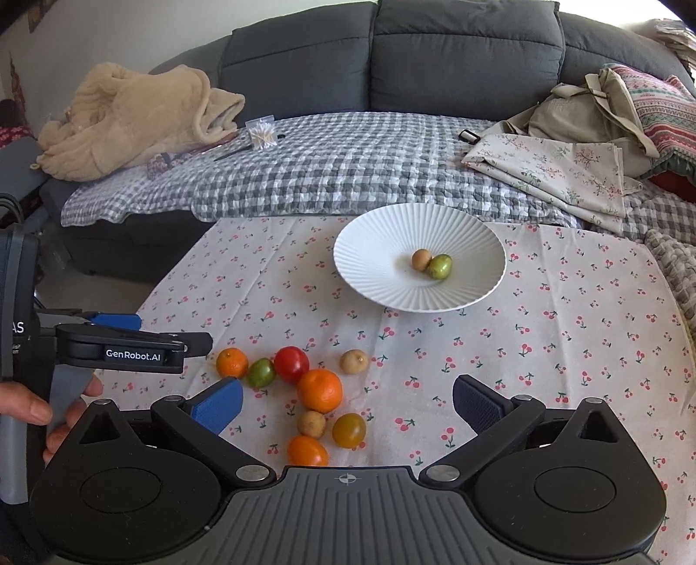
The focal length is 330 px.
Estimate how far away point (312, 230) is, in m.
0.53
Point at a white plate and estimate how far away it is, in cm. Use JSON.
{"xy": [383, 243], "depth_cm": 44.6}
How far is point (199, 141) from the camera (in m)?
0.90
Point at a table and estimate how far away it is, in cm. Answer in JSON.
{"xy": [565, 347], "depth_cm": 30.2}
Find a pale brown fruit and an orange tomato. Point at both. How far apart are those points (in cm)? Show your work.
Pale brown fruit: pixel (353, 361), depth ≈ 31.8 cm
Orange tomato: pixel (307, 451), depth ≈ 25.3 cm
Offset in the image plane ≈ 7.8 cm
Depth offset = 31.8 − 25.3 = 6.5 cm
Straight-line distance = √(offset in the image plane² + depth offset²) = √(7.8² + 6.5²) = 10.2 cm
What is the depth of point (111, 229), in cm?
83.3
